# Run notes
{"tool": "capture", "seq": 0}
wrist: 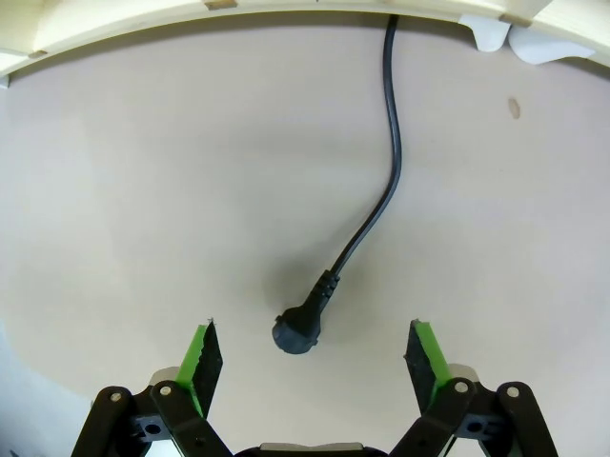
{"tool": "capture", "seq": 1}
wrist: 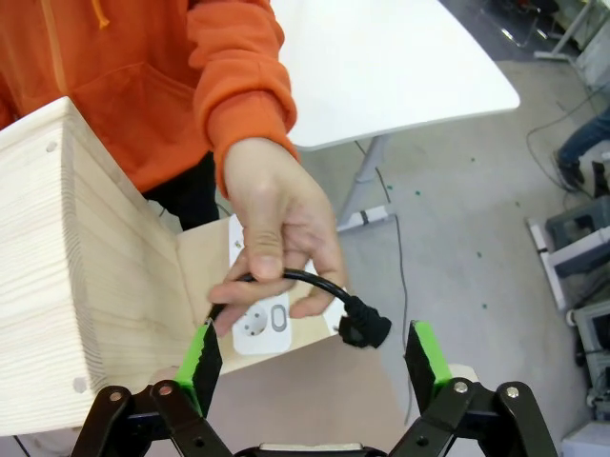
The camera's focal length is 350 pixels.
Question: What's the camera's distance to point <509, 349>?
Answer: 135.1 centimetres.

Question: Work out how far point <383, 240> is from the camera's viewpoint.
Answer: 148.4 centimetres.

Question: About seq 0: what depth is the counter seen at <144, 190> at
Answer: 28.0 centimetres.

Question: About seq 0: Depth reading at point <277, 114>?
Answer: 25.0 centimetres.

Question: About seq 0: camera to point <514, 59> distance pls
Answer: 21.0 centimetres.

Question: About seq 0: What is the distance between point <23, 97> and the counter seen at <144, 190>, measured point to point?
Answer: 23.9 centimetres.

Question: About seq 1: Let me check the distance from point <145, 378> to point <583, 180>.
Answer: 241.3 centimetres.

